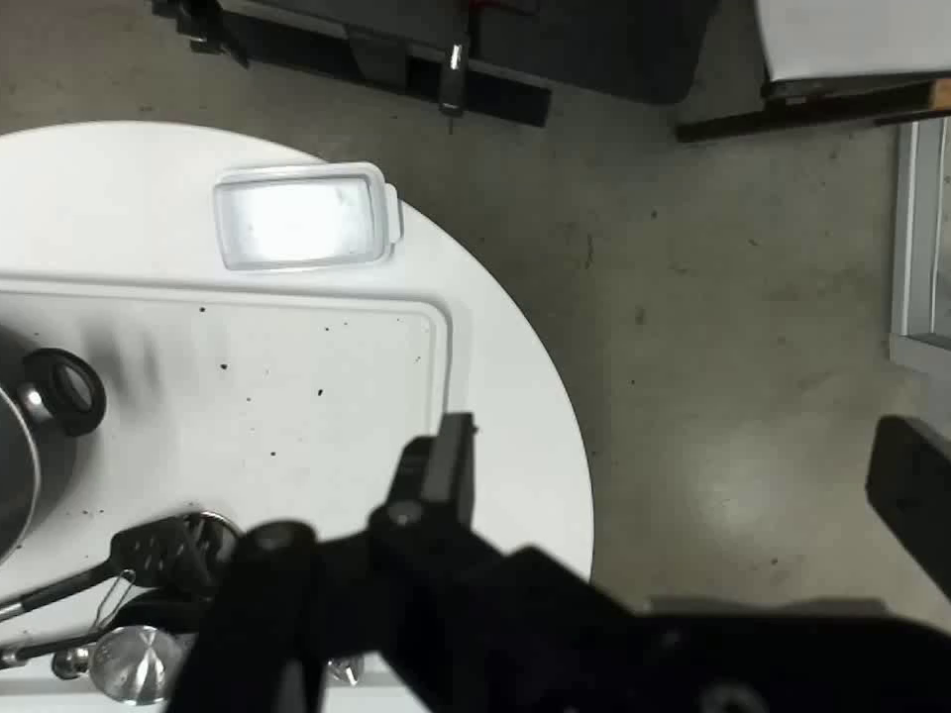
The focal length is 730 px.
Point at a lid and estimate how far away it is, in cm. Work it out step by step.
Pixel: (305, 216)
Opposite edges: (216, 222), (398, 212)
Span in pixels = √((398 - 216)² + (222 - 212)²) = 182 px
Actual span ≈ 16.8 cm
Depth = focal length · actual span / span in pixels = 730 · 16.8 / 182 = 67.4 cm
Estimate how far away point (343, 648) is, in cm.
11.4
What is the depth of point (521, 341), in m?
0.769
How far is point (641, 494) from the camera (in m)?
1.673
